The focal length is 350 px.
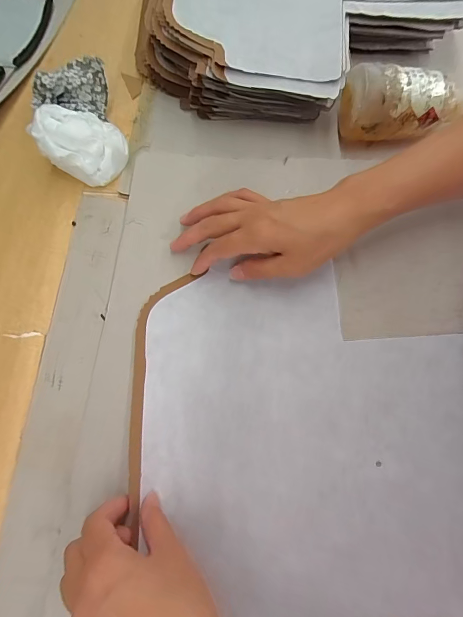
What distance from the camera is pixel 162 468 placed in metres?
0.29

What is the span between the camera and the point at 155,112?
40.3 cm

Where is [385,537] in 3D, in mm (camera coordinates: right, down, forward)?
(117, 174, 263)

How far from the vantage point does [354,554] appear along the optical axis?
262 millimetres

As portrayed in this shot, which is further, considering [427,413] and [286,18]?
[286,18]

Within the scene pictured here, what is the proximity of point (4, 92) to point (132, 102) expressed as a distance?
0.495 feet

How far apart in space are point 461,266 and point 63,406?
393 millimetres

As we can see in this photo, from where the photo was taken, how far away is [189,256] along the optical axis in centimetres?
34.7

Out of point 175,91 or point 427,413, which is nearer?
point 427,413

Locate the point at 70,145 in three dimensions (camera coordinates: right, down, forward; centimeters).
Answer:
(-15.8, -15.9, 34.0)

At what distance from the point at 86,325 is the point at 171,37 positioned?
0.31 meters

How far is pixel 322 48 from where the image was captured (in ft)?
1.15

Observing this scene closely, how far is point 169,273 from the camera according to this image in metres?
0.34

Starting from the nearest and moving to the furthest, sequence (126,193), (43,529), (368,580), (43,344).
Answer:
(368,580) → (43,529) → (43,344) → (126,193)

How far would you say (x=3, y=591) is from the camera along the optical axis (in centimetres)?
26.8

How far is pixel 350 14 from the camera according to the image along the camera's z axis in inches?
14.25

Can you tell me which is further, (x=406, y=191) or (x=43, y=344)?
(x=43, y=344)

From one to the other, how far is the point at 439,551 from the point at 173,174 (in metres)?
0.41

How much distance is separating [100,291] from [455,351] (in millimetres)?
330

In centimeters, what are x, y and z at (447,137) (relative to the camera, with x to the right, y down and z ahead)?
(16.7, -13.1, 26.7)

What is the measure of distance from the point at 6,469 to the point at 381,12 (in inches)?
22.28

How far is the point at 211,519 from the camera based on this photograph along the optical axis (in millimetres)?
278

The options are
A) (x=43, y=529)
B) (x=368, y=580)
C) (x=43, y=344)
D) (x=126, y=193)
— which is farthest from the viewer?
(x=126, y=193)
